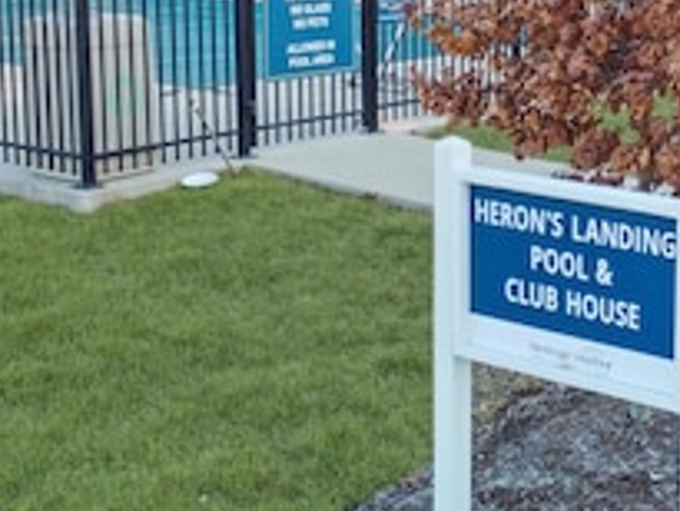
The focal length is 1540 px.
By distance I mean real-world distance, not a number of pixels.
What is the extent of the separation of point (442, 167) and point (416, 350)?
2.15m

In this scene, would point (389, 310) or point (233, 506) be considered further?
point (389, 310)

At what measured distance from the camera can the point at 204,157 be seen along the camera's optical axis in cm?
1009

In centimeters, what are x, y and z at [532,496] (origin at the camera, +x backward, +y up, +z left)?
(-501, -78, -63)

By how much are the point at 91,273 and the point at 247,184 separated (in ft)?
5.93

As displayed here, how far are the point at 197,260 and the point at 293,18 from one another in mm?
2635

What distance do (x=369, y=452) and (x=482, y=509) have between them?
0.59 m

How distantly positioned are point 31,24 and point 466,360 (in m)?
5.79

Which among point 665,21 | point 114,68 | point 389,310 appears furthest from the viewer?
point 114,68

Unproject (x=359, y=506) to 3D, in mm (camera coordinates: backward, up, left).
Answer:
(-5089, -810, -71)

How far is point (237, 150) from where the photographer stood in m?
10.2

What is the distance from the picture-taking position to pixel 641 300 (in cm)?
407

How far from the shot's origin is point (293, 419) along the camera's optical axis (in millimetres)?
5797

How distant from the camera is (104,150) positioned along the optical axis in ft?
31.0

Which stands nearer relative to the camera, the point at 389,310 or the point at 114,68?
the point at 389,310

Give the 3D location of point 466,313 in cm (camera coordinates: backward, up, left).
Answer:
(-454, -17, -37)

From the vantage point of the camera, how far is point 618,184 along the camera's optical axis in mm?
5166

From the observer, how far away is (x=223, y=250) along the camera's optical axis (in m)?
8.14

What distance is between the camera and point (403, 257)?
311 inches

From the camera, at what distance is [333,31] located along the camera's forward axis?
1032cm

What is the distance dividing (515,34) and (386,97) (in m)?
7.22

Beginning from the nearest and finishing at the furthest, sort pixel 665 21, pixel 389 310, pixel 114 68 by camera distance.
pixel 665 21 < pixel 389 310 < pixel 114 68

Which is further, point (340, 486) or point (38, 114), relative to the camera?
point (38, 114)
